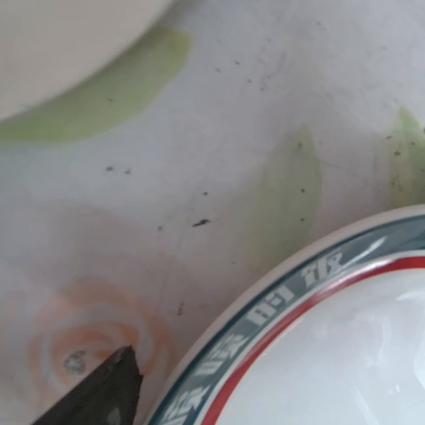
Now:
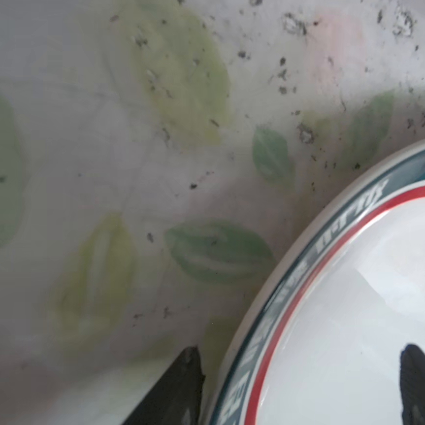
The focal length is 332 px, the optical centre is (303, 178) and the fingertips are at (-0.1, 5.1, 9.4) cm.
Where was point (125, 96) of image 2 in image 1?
[377, 184]
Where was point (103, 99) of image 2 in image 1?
[366, 184]
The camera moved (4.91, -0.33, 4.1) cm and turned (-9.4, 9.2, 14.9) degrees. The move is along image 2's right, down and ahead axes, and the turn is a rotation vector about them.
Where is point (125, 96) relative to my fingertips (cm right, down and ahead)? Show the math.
Same point in image 1: (377, 184)
Lens distortion: small
Without the rotation = (377, 184) rotated by (9.4, -9.2, -14.9) degrees = (316, 118)
Shift in x = 316 - 125 = 191 px
Pixels from centre = 316 - 303 = 13 px
Depth = (focal length * move right - pixels from centre * move ahead) / shift = (332 * 4.91 - 13 * 4.1) / 191 = (1630.12 - 53.3) / 191 = 1576.82 / 191 = 8.3 cm
Right of the camera = (x - centre x) * depth / focal length = (125 - 303) * 8.3 / 332 = -4.5 cm
Down from the camera = (y - centre y) * depth / focal length = (96 - 178) * 8.3 / 332 = -2.1 cm
Offset = (right, down, depth) - fingertips = (-4.5, -2.1, 8.3) - (-0.1, 5.1, 9.4) = (-4.4, -7.2, -1.1) cm
Would closing now pinch that exact spot? no
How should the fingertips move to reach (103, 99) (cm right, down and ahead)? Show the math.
Same point in image 1: (366, 184)
Lens distortion: small
Without the rotation = (366, 184) rotated by (9.4, -9.2, -14.9) degrees = (305, 120)
Shift in x = 305 - 103 = 202 px
Pixels from centre = 305 - 303 = 2 px
Depth = (focal length * move right - pixels from centre * move ahead) / shift = (332 * 4.91 - 2 * 4.1) / 202 = (1630.12 - 8.2) / 202 = 1621.92 / 202 = 8.0 cm
Right of the camera = (x - centre x) * depth / focal length = (103 - 303) * 8.0 / 332 = -4.8 cm
Down from the camera = (y - centre y) * depth / focal length = (99 - 178) * 8.0 / 332 = -1.9 cm
Offset = (right, down, depth) - fingertips = (-4.8, -1.9, 8.0) - (-0.1, 5.1, 9.4) = (-4.7, -7.0, -1.4) cm
Would closing now pinch that exact spot? no
